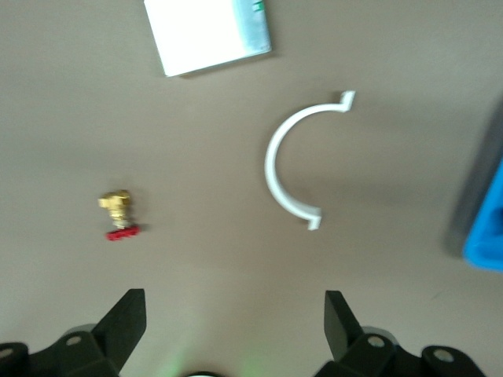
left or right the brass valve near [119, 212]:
Left.
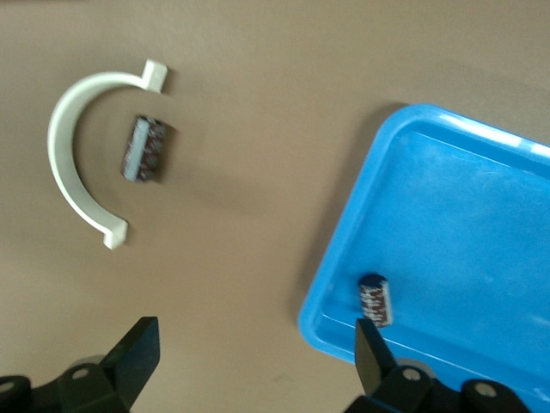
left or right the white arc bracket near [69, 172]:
Left.
